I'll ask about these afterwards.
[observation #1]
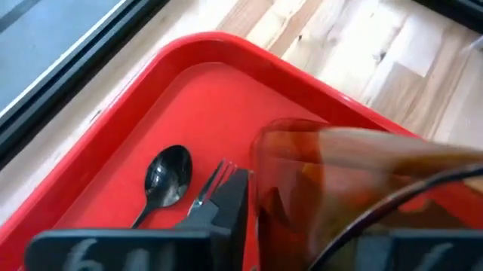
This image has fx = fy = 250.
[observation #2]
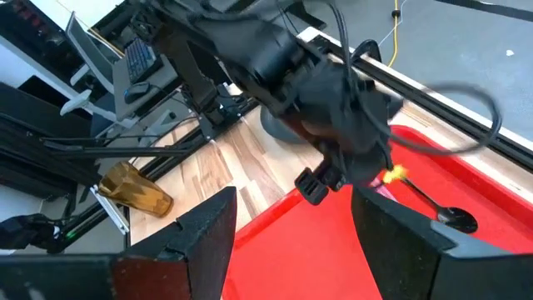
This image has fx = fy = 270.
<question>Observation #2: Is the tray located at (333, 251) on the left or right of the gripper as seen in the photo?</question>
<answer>right</answer>
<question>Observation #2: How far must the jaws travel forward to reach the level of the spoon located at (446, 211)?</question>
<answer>252 mm</answer>
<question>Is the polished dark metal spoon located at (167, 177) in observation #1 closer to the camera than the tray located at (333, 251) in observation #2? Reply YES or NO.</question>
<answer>YES</answer>
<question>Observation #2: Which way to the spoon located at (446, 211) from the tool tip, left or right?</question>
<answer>right</answer>
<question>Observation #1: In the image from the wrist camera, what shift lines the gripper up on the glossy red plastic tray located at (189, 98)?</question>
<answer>63 mm to the left, then 10 mm up</answer>
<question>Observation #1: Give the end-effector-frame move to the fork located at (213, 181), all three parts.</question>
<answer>36 mm to the left, then 54 mm down, then 93 mm forward</answer>
